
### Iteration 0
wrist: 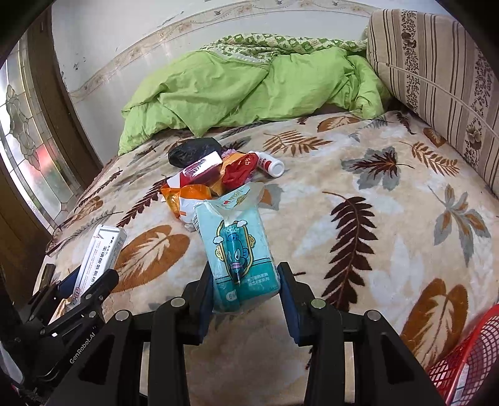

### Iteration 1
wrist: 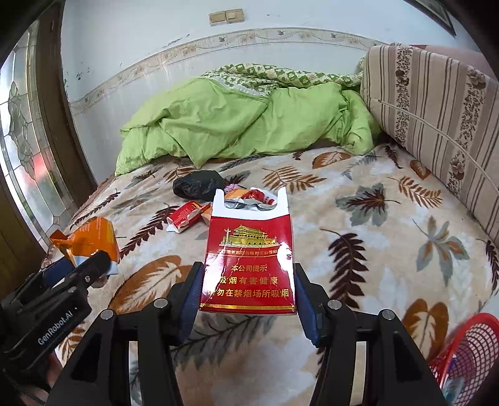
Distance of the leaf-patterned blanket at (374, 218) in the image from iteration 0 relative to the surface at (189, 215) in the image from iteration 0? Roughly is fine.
24 cm.

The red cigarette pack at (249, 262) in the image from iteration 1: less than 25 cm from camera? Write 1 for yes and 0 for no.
1

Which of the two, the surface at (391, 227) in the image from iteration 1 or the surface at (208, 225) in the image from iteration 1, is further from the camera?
The surface at (208, 225) in the image from iteration 1.

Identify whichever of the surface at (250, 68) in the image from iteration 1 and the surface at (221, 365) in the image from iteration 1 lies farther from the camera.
The surface at (250, 68) in the image from iteration 1.

